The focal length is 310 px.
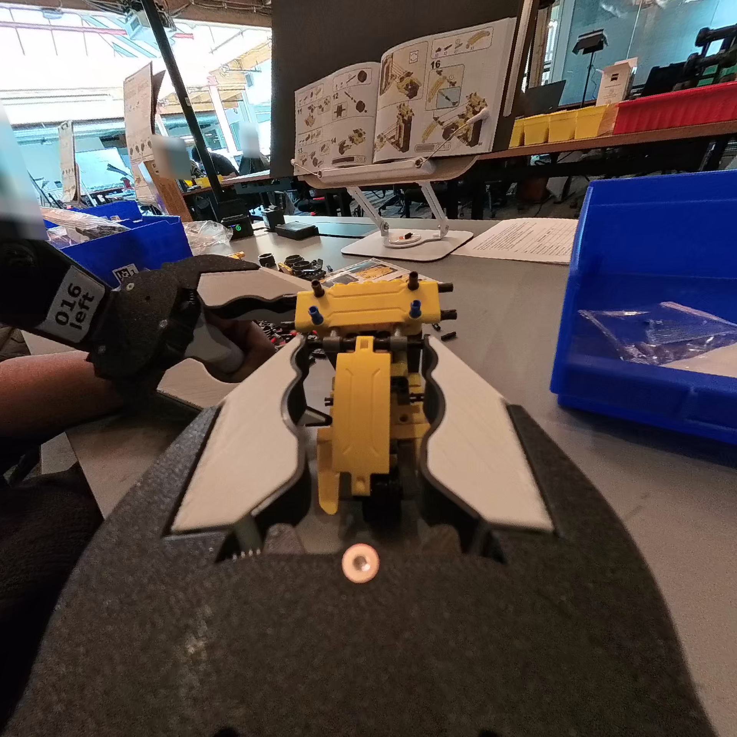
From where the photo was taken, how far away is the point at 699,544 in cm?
14.9

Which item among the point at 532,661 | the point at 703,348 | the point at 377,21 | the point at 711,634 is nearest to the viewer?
the point at 532,661

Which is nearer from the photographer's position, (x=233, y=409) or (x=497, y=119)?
(x=233, y=409)

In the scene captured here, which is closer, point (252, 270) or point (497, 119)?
point (252, 270)

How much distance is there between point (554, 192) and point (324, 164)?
12.810 feet

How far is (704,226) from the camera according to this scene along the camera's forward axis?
1.045 ft

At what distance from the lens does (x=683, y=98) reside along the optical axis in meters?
1.092

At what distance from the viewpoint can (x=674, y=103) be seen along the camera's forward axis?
1110mm

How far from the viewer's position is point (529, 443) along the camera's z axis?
80mm

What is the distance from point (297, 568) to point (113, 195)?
6810mm

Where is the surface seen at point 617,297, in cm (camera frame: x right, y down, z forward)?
(27.0, -7.7, 33.6)

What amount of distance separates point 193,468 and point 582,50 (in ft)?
15.373

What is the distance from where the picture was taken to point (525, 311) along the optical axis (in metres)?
0.343

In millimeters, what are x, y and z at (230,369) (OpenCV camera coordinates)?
(-103, 1, 230)

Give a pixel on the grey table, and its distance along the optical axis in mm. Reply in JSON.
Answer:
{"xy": [614, 480], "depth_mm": 179}

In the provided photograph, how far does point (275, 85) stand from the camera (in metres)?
0.565

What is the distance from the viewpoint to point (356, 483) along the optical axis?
0.124m

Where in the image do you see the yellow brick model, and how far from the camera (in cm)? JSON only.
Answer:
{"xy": [367, 399], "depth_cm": 13.1}

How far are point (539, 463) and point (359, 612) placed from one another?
0.053 metres
